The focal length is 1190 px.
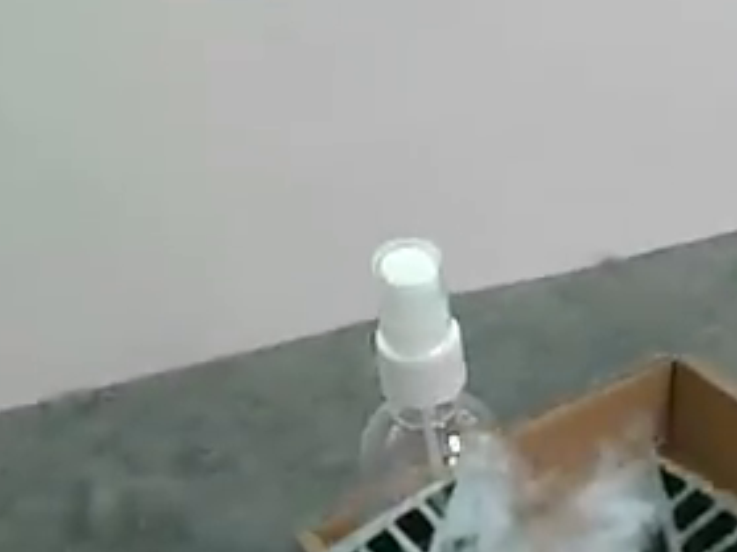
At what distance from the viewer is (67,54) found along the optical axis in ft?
1.50

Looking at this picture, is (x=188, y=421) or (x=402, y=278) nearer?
(x=402, y=278)

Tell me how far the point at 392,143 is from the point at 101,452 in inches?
6.57

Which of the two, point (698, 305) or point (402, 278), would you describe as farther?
point (698, 305)

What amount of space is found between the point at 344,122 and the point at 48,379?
6.47 inches

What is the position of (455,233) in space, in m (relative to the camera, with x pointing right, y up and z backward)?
(0.038, 0.019, -0.529)

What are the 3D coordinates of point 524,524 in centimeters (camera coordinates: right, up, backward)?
(1.5, -2.5, -11.8)

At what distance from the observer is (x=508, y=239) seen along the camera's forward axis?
21.13 inches

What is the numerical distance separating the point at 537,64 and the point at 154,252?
0.574 feet

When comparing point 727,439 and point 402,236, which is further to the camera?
point 402,236

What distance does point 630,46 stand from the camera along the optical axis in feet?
1.64

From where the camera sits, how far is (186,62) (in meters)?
0.47

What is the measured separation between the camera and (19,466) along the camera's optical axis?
1.548 ft

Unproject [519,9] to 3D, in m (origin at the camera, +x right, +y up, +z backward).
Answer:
(0.061, 0.108, -0.482)

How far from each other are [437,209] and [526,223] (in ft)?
0.14

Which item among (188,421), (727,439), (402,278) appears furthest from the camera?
(188,421)

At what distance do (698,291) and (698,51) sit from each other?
10.7 cm

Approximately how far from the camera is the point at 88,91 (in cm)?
46.5

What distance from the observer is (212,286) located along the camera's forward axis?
0.52 meters

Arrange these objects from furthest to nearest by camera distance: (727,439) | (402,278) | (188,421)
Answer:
(188,421)
(727,439)
(402,278)

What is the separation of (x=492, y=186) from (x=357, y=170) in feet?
0.20

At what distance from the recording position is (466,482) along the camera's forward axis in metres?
0.12

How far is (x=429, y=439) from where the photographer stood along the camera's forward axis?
1.067ft
